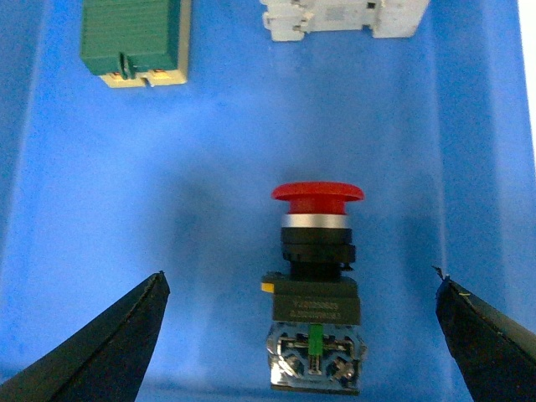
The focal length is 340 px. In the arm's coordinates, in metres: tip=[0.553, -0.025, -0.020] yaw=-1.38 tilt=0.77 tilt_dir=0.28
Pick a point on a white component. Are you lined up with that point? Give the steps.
White component: pixel (340, 16)
Where the gripper would land if lowered straight down: (295, 278)
Error right in the picture: about 0.024 m
Error up in the picture: about 0.134 m
Picture right, in the arm's axes = (cos(yaw), sin(yaw)) = (cos(-1.38), sin(-1.38)) = (0.190, -0.982)
Picture up, in the arm's axes = (-sin(yaw), cos(yaw)) = (0.982, 0.190)
Move = error right * picture right + error up * picture up = 0.024 * (0.190, -0.982) + 0.134 * (0.982, 0.190) = (0.136, 0.002) m
Goal = tip + move = (0.553, -0.025) + (0.136, 0.002) = (0.689, -0.023) m
Distance to move = sqrt(0.136^2 + 0.002^2) = 0.136 m
Lined up (within 0.02 m)? 0.136 >= 0.02, so no
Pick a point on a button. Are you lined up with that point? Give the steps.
Button: pixel (314, 301)
Where the gripper would land if lowered straight down: (295, 278)
Error right in the picture: about 0.007 m
Error up in the picture: about -0.008 m
Picture right, in the arm's axes = (cos(yaw), sin(yaw)) = (cos(-1.38), sin(-1.38)) = (0.190, -0.982)
Picture up, in the arm's axes = (-sin(yaw), cos(yaw)) = (0.982, 0.190)
Move = error right * picture right + error up * picture up = 0.007 * (0.190, -0.982) + (-0.008) * (0.982, 0.190) = (-0.007, -0.008) m
Goal = tip + move = (0.553, -0.025) + (-0.007, -0.008) = (0.546, -0.033) m
Distance to move = sqrt((-0.007)^2 + (-0.008)^2) = 0.011 m
Lined up (within 0.02 m)? 0.011 < 0.02, so yes
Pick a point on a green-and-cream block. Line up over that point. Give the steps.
Green-and-cream block: pixel (135, 42)
Where the gripper would land if lowered straight down: (295, 278)
Error right in the picture: about -0.076 m
Error up in the picture: about 0.110 m
Picture right, in the arm's axes = (cos(yaw), sin(yaw)) = (cos(-1.38), sin(-1.38)) = (0.190, -0.982)
Picture up, in the arm's axes = (-sin(yaw), cos(yaw)) = (0.982, 0.190)
Move = error right * picture right + error up * picture up = -0.076 * (0.190, -0.982) + 0.110 * (0.982, 0.190) = (0.094, 0.096) m
Goal = tip + move = (0.553, -0.025) + (0.094, 0.096) = (0.647, 0.071) m
Distance to move = sqrt(0.094^2 + 0.096^2) = 0.134 m
Lined up already (within 0.02 m)? 0.134 >= 0.02, so no
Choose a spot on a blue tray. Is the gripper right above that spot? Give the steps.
Blue tray: pixel (167, 209)
Where the gripper would land if lowered straight down: (295, 278)
Error right in the picture: about -0.066 m
Error up in the picture: about 0.036 m
Picture right, in the arm's axes = (cos(yaw), sin(yaw)) = (cos(-1.38), sin(-1.38)) = (0.190, -0.982)
Picture up, in the arm's axes = (-sin(yaw), cos(yaw)) = (0.982, 0.190)
Move = error right * picture right + error up * picture up = -0.066 * (0.190, -0.982) + 0.036 * (0.982, 0.190) = (0.023, 0.072) m
Goal = tip + move = (0.553, -0.025) + (0.023, 0.072) = (0.576, 0.047) m
Distance to move = sqrt(0.023^2 + 0.072^2) = 0.076 m
Lined up (within 0.02 m)? 0.076 >= 0.02, so no
